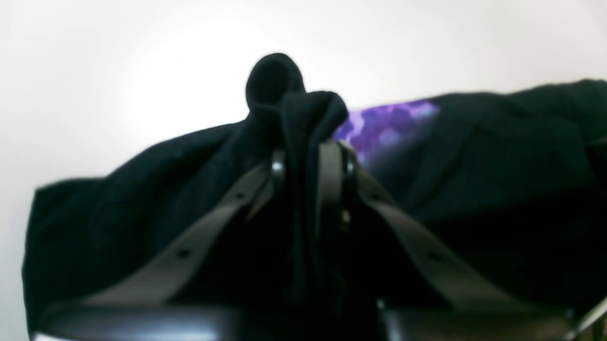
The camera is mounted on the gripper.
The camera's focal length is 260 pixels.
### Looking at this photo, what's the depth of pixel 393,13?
228 mm from the camera.

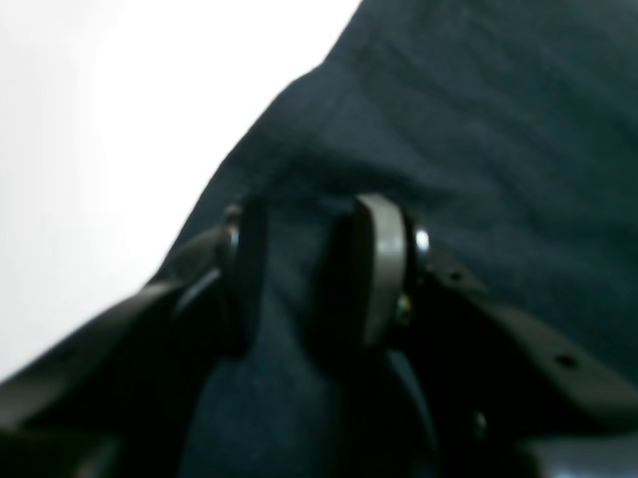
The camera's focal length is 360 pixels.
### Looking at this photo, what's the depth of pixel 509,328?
67 mm from the camera.

